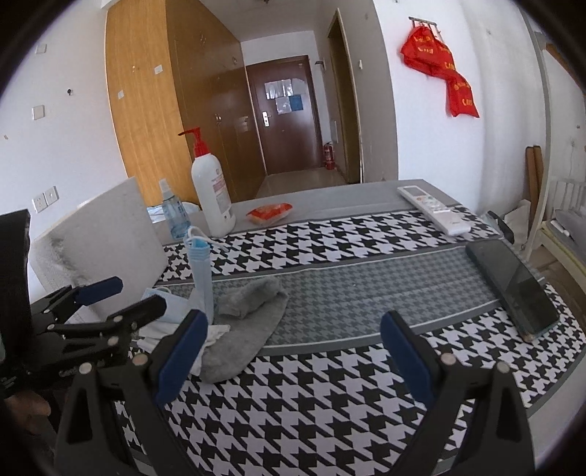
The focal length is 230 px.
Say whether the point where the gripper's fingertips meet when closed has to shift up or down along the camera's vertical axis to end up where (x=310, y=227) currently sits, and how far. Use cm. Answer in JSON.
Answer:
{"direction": "up", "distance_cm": 7.0}

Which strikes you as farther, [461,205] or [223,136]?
[223,136]

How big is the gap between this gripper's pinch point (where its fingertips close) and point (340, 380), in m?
0.076

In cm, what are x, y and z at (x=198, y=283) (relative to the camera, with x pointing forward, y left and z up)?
(19.1, 8.7, -3.2)

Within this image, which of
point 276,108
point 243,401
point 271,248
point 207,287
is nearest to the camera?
point 243,401

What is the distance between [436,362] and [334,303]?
0.515ft

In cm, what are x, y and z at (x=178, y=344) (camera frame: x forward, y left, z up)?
(7.6, 4.7, -3.9)

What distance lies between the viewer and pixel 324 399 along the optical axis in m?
0.138

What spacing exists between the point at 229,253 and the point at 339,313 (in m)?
0.200

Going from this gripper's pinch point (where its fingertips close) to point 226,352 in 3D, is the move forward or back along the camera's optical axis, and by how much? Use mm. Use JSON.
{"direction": "forward", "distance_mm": 43}

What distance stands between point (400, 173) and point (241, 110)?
233.6cm

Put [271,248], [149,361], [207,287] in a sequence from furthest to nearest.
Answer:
1. [271,248]
2. [207,287]
3. [149,361]

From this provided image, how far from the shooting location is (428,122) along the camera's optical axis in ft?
3.226

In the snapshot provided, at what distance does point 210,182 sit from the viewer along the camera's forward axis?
1.106ft

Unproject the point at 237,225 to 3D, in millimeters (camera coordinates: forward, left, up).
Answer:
(415, 105, 46)

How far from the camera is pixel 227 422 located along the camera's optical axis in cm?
12.8

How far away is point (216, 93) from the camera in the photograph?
164.7 cm

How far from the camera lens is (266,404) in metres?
0.140

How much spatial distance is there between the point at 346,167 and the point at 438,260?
2687mm

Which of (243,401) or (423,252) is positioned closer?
(243,401)

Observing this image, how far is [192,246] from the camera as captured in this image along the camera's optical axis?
0.184 metres

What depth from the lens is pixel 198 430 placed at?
12.0 cm

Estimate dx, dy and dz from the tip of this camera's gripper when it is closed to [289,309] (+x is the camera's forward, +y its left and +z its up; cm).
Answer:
(9.4, 0.5, -2.5)

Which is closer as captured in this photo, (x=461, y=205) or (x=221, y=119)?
(x=461, y=205)

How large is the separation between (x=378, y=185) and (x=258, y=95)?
354.1cm

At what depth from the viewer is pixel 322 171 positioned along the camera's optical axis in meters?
3.454

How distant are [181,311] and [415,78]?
1.453 m
